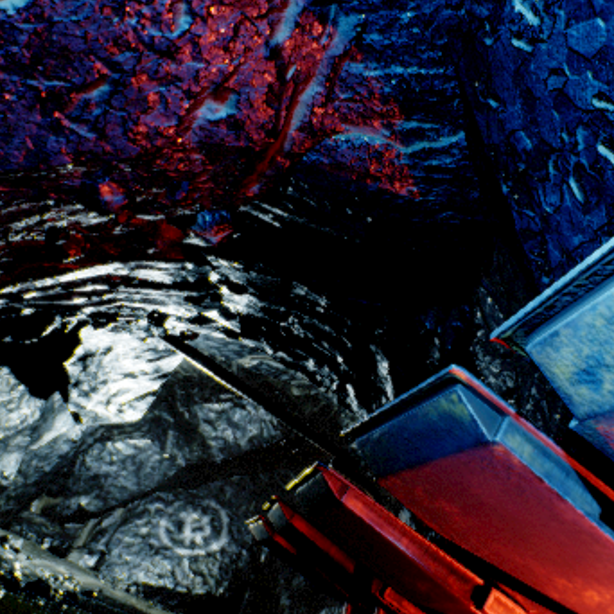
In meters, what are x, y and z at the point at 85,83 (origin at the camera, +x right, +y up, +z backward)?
(-0.82, 0.84, -2.30)

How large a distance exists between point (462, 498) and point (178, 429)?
1436cm

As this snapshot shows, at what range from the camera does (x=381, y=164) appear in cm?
285

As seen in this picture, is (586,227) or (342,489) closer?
(586,227)

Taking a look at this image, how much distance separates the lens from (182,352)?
1015 centimetres

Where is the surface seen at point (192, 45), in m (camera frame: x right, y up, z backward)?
(-0.42, 1.00, -2.28)

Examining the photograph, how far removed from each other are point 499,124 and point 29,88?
171cm

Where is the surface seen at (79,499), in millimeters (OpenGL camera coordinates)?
(-5857, -5090, -15842)

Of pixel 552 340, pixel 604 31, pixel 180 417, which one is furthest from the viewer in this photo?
pixel 180 417

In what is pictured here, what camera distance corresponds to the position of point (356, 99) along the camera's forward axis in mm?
2648

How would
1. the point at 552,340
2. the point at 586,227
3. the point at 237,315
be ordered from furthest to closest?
the point at 237,315 > the point at 552,340 > the point at 586,227

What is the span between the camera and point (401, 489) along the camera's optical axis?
155 inches

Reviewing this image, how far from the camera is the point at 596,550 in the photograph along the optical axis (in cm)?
278

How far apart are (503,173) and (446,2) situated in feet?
2.97

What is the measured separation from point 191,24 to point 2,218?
1.24 metres

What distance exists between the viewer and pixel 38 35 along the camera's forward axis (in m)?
2.14

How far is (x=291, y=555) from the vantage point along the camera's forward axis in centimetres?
960

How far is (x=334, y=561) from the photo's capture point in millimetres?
7809

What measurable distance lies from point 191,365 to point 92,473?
12.2ft

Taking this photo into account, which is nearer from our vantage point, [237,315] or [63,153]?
[63,153]

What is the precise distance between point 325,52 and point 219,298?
3.37 meters

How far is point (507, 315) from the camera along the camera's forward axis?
351 cm

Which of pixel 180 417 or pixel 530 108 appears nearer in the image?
pixel 530 108
